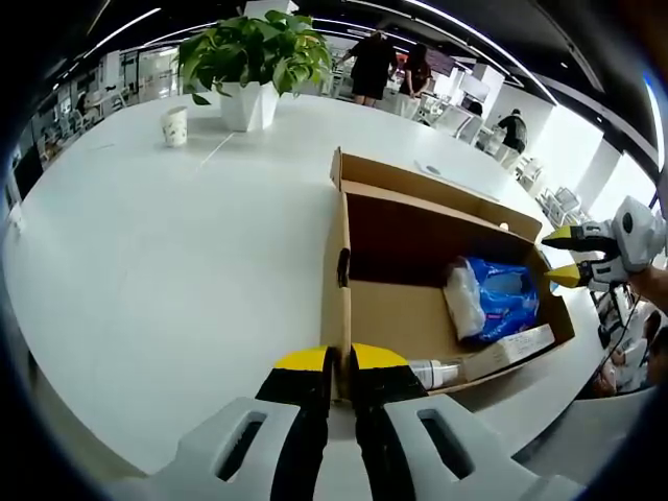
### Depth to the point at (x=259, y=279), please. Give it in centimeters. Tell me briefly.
The point at (x=259, y=279) appears at a camera distance of 21.3cm.

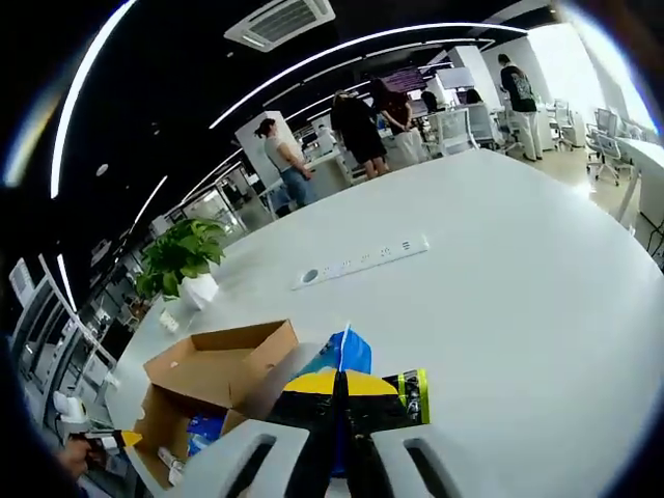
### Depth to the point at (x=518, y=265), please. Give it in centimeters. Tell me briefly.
The point at (x=518, y=265) appears at a camera distance of 24.9cm.

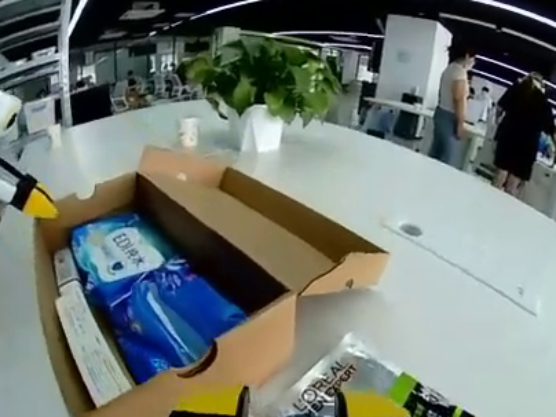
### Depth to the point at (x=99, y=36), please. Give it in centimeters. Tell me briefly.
The point at (x=99, y=36) appears at a camera distance of 463.6cm.

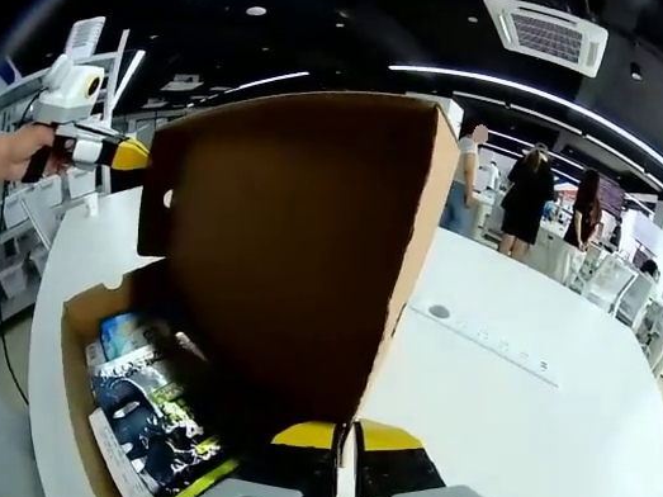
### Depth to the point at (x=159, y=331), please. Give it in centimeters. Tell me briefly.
The point at (x=159, y=331) appears at a camera distance of 23.7cm.

